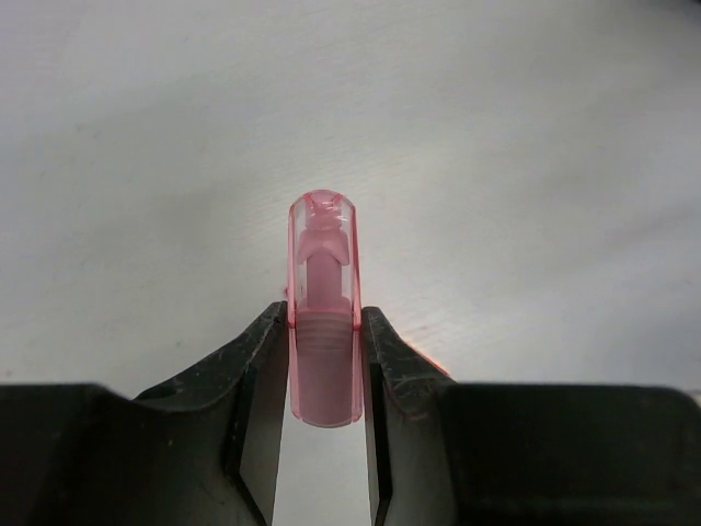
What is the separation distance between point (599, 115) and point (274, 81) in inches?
8.73

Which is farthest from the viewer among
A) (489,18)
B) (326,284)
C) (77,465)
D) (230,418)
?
(489,18)

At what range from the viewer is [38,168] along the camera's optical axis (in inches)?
9.84

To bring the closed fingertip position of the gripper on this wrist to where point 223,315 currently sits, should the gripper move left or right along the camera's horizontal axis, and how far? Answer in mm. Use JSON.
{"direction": "left", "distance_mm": 66}

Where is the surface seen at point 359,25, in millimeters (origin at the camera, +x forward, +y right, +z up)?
(274, 11, 155)

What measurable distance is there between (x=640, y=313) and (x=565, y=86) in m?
0.165

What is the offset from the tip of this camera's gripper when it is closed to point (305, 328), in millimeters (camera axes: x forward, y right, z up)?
(-8, -7, -3)

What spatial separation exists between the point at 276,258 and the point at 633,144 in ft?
0.846

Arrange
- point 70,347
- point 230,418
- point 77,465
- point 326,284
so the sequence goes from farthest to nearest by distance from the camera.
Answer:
1. point 70,347
2. point 326,284
3. point 230,418
4. point 77,465

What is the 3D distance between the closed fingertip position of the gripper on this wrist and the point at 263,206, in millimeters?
135

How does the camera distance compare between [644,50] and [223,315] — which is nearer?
[223,315]

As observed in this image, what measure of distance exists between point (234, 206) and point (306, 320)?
0.475 ft

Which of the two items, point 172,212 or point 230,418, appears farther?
point 172,212

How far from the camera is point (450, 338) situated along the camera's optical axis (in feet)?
0.911

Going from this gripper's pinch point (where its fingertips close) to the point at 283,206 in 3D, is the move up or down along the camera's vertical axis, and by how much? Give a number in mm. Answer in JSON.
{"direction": "up", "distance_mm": 54}

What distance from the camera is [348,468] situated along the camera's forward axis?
10.56 inches

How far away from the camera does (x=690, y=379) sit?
11.72 inches

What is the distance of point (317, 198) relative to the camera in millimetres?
128

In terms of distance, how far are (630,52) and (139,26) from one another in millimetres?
326

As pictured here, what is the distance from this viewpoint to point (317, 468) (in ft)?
0.872

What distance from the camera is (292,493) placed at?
26.4 centimetres

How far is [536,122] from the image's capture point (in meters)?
0.287

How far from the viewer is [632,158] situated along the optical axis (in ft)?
0.970

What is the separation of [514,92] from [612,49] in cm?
8.1

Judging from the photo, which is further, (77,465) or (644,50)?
(644,50)

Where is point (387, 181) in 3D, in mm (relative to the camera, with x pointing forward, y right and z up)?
(275, 29, 55)

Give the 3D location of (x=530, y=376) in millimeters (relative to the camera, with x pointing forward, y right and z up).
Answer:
(284, 125, -72)
